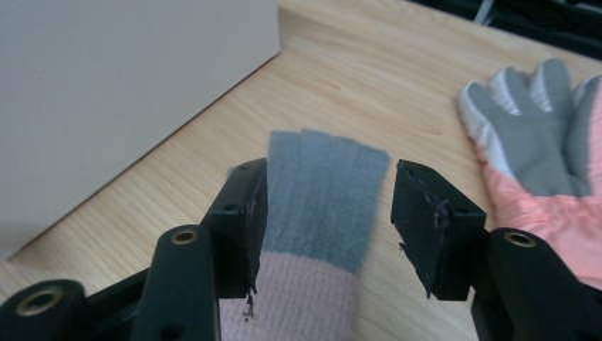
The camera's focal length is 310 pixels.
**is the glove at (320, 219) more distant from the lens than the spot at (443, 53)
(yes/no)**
no

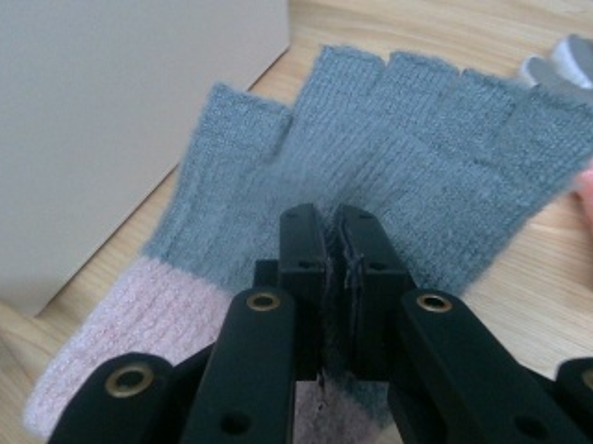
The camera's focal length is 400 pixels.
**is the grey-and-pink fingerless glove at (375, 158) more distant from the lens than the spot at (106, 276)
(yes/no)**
no

